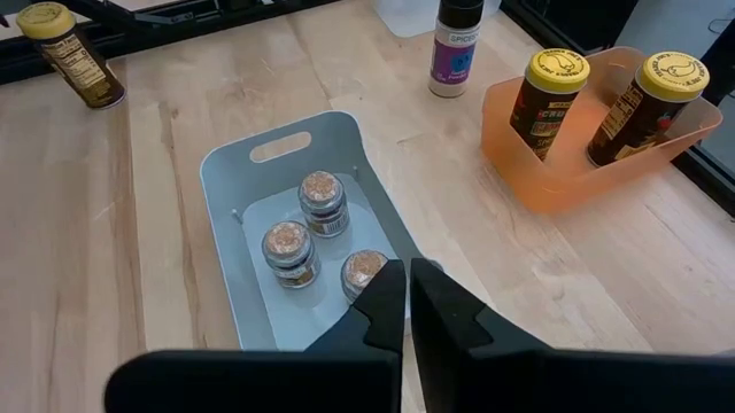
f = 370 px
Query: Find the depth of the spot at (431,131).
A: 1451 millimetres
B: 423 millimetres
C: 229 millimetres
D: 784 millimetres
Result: B
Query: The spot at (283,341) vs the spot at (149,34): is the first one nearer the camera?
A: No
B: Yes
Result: B
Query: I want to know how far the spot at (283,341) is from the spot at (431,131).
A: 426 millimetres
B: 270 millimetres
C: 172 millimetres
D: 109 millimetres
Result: B
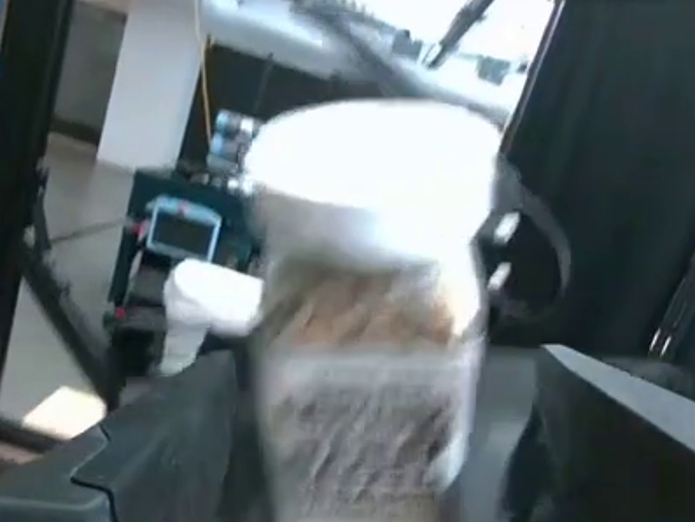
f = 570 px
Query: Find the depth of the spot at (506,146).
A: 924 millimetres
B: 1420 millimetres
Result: B
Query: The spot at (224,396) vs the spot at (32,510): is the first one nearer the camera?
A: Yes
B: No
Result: B
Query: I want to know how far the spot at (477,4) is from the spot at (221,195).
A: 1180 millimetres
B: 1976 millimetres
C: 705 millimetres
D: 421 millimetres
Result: B
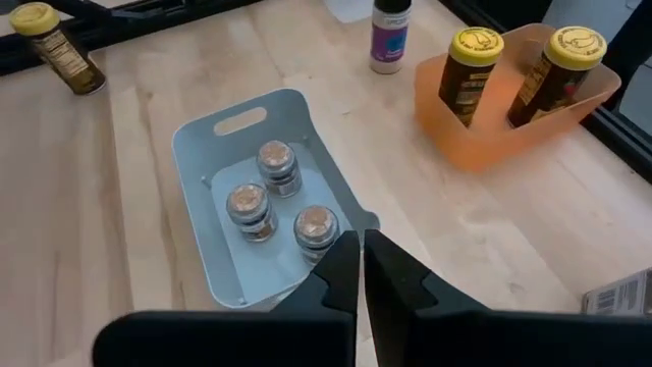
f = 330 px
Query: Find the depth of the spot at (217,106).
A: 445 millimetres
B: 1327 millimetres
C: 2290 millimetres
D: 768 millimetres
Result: A
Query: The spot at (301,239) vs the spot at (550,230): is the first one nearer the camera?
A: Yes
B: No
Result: A
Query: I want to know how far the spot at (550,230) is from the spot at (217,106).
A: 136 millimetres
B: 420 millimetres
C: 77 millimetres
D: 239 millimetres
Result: B
